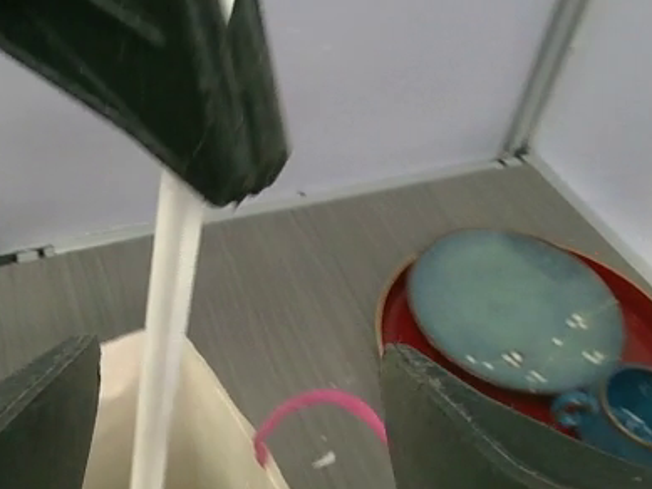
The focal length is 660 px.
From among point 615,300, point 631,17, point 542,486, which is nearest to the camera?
point 542,486

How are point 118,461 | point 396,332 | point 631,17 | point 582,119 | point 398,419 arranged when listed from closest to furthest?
point 398,419, point 118,461, point 396,332, point 631,17, point 582,119

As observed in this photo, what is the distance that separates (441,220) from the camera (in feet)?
2.609

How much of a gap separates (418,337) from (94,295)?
329 millimetres

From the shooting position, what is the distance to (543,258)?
2.383ft

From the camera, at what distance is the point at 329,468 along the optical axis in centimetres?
54.7

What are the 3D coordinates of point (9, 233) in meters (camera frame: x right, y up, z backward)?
(-0.367, 0.013, -0.725)

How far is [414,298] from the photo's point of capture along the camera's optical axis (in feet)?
2.162

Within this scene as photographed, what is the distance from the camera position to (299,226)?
29.90 inches

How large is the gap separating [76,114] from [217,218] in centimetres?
19.2

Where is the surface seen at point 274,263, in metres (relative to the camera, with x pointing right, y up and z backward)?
(-0.057, -0.021, -0.712)

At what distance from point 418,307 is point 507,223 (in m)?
0.213

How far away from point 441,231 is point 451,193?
0.074 m

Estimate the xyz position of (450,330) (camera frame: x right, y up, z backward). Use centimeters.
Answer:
(11.8, -8.4, -64.9)

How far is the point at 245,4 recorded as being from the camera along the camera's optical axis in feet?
0.475

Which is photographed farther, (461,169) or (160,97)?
(461,169)

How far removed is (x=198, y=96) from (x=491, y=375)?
517 mm

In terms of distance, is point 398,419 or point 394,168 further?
point 394,168

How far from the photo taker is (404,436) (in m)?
0.130

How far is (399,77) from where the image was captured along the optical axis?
804mm

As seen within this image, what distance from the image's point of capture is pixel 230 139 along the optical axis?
5.65 inches

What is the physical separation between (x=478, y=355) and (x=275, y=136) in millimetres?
518

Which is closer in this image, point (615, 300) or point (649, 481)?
point (649, 481)
